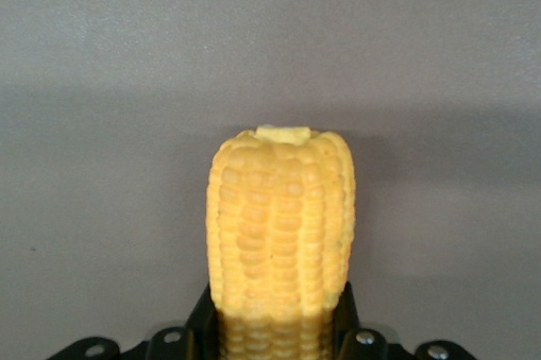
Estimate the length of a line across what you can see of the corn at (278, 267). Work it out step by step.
Physical size ≈ 4.5 cm
Edges: (208, 267), (348, 267)
Size in the image = 348 − 208 = 140 px
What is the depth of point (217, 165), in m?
0.128
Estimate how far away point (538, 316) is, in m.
0.168
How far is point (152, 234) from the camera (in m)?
0.168
